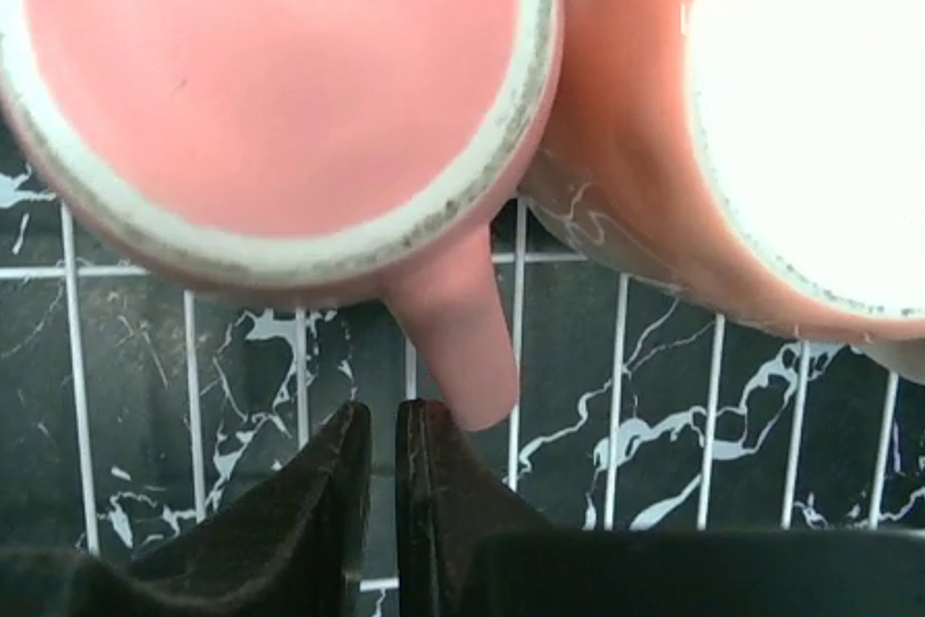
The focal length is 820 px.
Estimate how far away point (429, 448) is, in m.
0.12
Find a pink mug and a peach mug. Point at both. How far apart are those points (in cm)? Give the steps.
Pink mug: at (274, 25), depth: about 8.1 cm
Peach mug: at (863, 67), depth: about 10.3 cm
Gap in the image plane: about 7.1 cm
Depth gap = 10.3 - 8.1 = 2.2 cm
Total distance = sqrt(gap in the image plane^2 + depth gap^2) = sqrt(7.1^2 + 2.2^2) = 7.4 cm
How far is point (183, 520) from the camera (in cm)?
24.4
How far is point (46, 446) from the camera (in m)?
0.23
